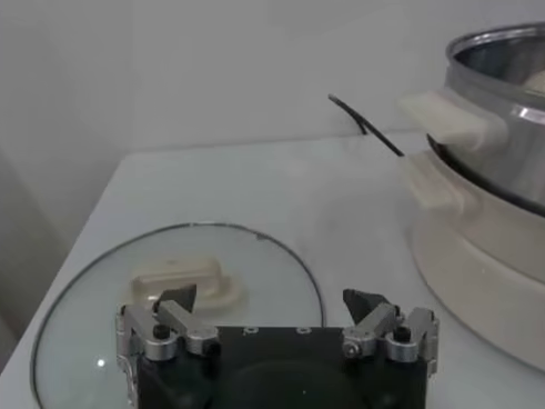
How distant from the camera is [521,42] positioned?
0.382m

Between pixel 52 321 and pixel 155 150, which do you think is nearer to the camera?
pixel 52 321

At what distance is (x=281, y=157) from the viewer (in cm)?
64.2

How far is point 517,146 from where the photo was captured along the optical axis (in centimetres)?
25.7

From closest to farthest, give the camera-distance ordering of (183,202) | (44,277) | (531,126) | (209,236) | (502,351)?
(531,126) < (502,351) < (209,236) < (183,202) < (44,277)

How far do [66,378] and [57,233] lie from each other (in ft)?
1.722

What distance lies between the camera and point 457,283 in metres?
0.351

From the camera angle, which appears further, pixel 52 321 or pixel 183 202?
pixel 183 202

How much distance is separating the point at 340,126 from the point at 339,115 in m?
0.022

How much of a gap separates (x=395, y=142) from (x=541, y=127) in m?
0.450

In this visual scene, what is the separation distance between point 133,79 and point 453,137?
20.45 inches

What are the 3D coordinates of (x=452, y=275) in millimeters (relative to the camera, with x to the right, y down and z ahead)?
(170, 67, 355)

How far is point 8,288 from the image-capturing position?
2.692 ft

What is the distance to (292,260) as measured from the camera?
1.417 ft

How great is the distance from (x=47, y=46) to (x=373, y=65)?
1.755 feet

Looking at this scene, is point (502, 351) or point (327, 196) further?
point (327, 196)

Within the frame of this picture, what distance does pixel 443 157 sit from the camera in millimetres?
330

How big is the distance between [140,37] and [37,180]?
0.348m

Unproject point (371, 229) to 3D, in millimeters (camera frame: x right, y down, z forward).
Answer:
(127, 32, 482)

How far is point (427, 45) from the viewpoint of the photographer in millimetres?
619

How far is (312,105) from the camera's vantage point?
66.2 cm

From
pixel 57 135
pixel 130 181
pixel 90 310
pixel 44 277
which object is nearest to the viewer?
pixel 90 310

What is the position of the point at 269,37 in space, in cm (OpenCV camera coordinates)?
(-0.6, -26.9, 58.9)
